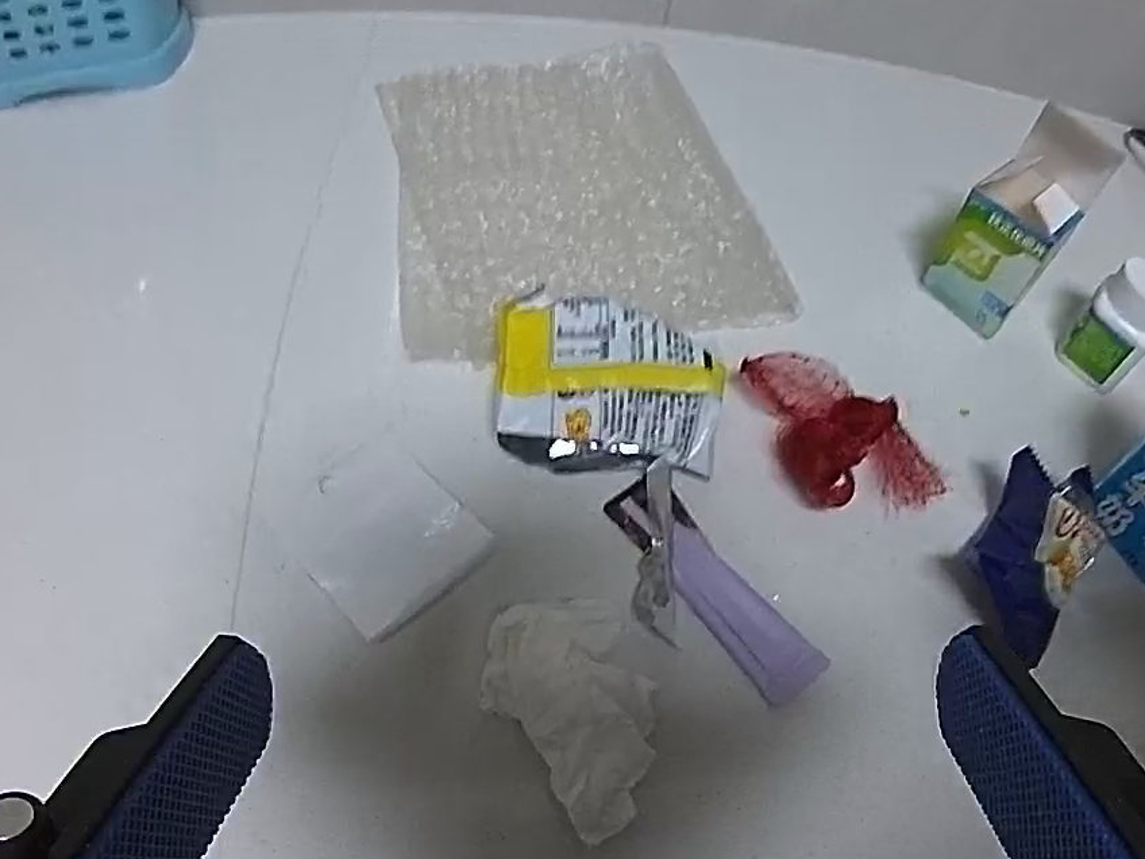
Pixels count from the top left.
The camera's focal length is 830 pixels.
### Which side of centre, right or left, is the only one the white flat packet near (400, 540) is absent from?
right

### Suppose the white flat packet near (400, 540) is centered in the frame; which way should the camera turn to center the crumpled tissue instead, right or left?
right

